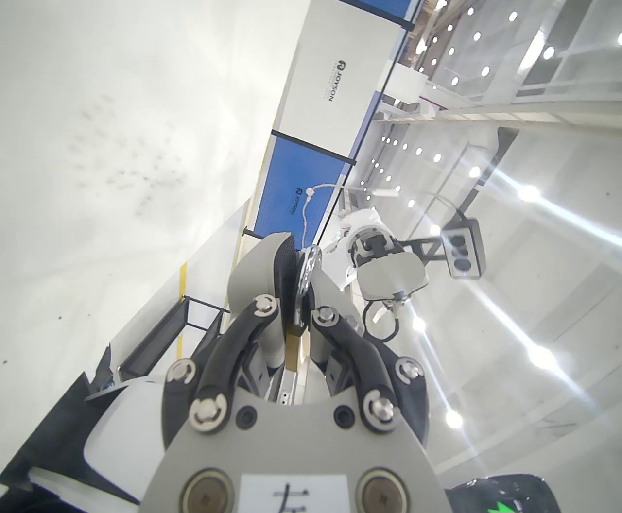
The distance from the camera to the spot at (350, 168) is 3.02 metres.
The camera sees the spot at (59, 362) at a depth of 0.19 metres.
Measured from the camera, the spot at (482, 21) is 7.98 metres away.
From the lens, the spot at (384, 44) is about 2.29 metres away.
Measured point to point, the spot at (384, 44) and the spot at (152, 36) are 3.13 metres apart.
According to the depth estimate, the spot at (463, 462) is 6.19 metres from the camera.
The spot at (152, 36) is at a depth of 0.15 metres.
